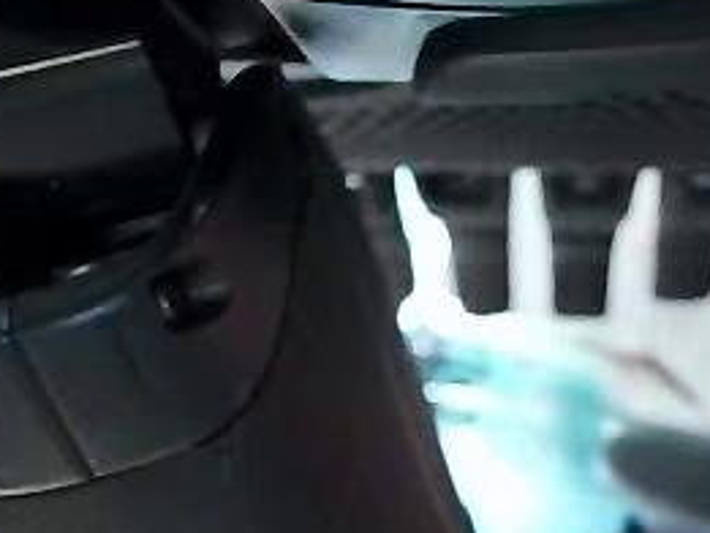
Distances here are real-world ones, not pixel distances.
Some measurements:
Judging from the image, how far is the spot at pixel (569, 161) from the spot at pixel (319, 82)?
26 mm
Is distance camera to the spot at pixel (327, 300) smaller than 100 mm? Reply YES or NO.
YES
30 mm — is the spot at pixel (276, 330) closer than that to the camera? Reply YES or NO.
NO
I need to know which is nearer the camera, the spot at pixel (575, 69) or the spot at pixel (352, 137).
The spot at pixel (575, 69)
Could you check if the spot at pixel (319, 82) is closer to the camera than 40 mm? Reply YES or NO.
NO
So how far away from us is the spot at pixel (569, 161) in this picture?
80 mm
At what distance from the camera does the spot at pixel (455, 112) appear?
71 mm
